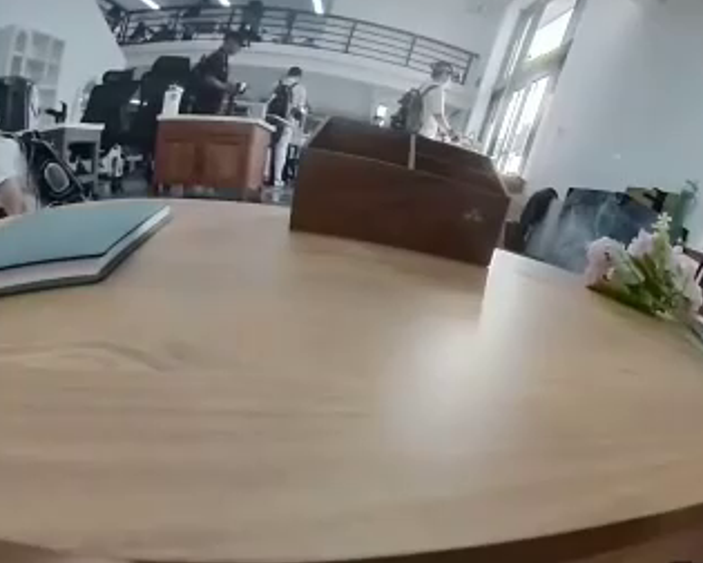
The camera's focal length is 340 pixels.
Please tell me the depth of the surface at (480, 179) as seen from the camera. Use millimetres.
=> 394
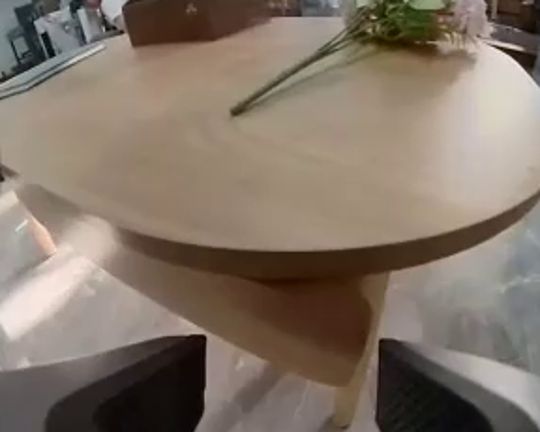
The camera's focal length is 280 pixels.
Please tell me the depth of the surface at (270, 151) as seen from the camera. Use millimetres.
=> 117
